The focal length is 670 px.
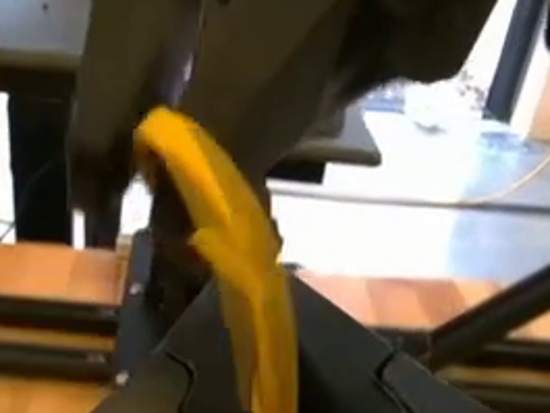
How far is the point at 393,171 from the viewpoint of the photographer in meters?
2.86

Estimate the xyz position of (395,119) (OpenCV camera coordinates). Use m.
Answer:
(0.578, -0.433, 3.425)

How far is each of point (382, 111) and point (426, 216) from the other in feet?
3.46

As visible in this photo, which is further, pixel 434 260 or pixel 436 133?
pixel 436 133

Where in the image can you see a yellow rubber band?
[233,254]

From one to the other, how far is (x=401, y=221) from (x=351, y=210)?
0.578ft

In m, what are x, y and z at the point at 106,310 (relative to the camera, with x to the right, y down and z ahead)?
(-0.140, 0.086, 0.547)

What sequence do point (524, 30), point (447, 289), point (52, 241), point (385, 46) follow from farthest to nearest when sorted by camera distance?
point (524, 30) → point (52, 241) → point (447, 289) → point (385, 46)

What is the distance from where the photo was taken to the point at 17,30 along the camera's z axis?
2.457 ft

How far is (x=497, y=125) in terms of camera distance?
11.277ft

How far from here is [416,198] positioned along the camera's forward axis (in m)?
2.68

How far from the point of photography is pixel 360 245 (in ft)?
7.58

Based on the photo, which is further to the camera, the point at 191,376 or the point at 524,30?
the point at 524,30

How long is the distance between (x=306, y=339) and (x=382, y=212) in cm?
248.7

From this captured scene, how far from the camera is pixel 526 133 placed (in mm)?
3355

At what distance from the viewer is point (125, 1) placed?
0.250 feet

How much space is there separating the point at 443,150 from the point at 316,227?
3.349 ft

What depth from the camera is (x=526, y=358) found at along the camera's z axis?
23.11 inches
